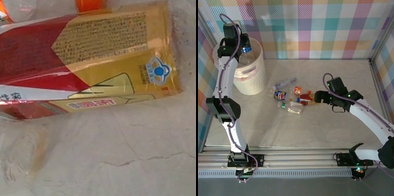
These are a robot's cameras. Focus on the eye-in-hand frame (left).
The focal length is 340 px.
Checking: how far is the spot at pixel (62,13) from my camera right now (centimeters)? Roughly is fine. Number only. 27
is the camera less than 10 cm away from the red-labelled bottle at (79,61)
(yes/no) no
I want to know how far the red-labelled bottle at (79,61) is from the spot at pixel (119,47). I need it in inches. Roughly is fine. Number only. 1
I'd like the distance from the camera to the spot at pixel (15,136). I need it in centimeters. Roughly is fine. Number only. 30
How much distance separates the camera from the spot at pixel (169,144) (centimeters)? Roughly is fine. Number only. 26
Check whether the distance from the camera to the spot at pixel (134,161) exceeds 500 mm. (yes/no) no
